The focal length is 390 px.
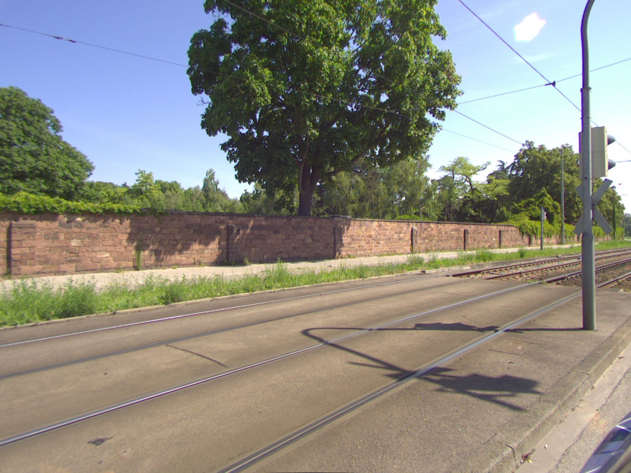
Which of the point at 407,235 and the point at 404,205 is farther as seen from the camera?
the point at 404,205

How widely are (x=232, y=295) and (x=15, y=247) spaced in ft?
22.8

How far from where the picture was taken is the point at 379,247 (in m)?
22.4

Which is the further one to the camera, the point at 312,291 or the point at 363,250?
the point at 363,250

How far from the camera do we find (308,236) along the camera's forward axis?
60.6 ft

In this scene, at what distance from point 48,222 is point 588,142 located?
1315cm

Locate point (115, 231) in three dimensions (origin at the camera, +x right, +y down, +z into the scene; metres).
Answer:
(-6.50, -0.16, 12.69)

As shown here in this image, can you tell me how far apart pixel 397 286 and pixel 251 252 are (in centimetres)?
774

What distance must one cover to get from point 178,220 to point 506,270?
13.5 m

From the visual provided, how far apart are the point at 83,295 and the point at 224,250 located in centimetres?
808

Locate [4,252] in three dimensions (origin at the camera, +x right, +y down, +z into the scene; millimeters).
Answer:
(-8510, 421, 10664)

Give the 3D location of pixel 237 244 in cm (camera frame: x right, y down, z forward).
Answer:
(-317, 32, 1586)

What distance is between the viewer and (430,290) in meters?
9.63

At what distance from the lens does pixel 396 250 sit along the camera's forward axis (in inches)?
925

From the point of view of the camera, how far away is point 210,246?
15.1 meters

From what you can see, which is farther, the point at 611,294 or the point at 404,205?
the point at 404,205

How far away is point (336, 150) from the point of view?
16249mm

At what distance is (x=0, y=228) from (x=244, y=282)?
272 inches

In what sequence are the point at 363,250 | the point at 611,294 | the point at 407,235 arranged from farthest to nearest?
1. the point at 407,235
2. the point at 363,250
3. the point at 611,294

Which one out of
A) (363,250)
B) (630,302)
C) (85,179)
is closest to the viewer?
(630,302)

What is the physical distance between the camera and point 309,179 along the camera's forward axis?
19434mm

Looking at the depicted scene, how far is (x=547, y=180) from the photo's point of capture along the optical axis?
63.7m

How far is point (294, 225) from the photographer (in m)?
17.9
